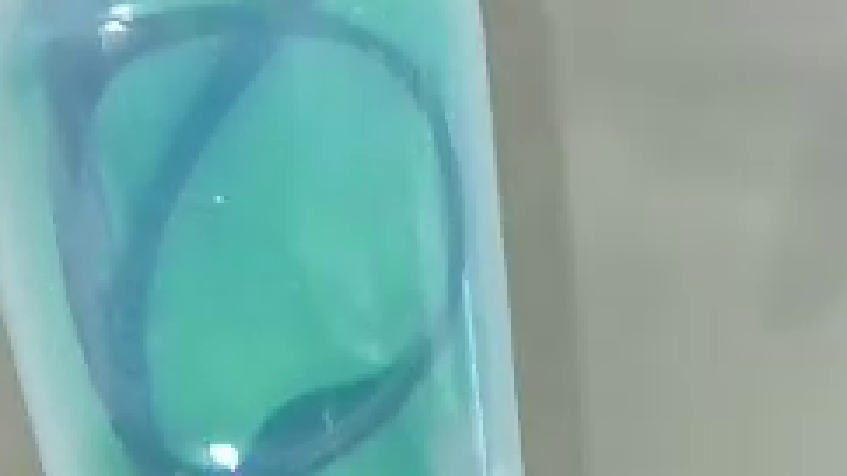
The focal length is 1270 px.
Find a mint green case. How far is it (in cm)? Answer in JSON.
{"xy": [218, 92], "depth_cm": 14.7}
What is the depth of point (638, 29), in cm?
17.0
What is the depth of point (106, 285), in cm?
15.3
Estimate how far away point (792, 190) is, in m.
0.181
